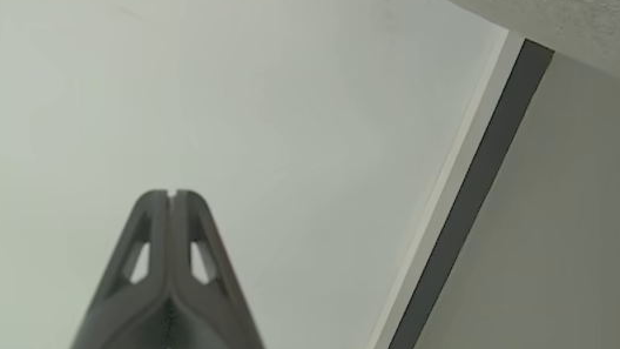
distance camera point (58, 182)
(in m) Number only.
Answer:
0.609
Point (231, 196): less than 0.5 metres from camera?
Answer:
No.
